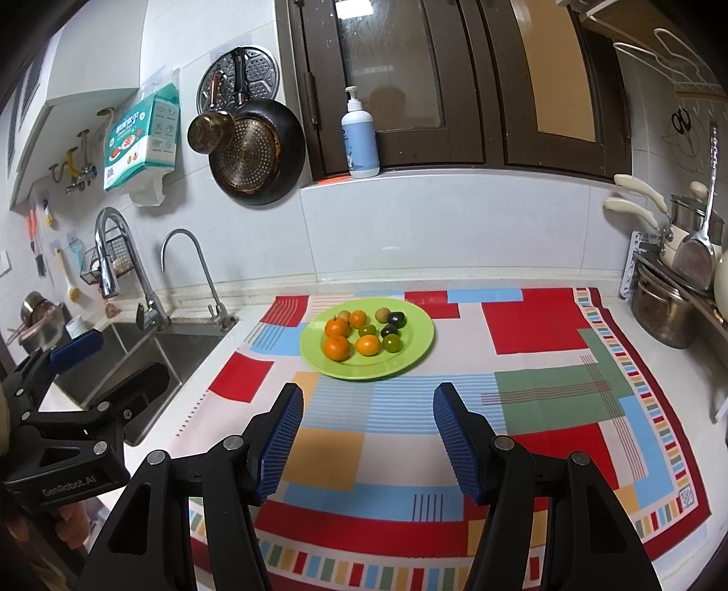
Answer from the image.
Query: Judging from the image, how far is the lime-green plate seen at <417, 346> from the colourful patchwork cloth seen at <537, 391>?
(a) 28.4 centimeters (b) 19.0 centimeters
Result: b
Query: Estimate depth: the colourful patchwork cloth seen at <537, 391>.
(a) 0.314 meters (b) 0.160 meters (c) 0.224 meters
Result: a
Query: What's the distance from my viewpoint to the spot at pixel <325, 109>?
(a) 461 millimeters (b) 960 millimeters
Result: a
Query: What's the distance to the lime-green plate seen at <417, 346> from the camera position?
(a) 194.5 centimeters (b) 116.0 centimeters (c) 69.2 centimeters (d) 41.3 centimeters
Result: d
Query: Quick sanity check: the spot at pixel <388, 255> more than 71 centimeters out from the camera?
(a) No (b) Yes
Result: a
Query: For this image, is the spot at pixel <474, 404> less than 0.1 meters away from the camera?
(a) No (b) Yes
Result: a
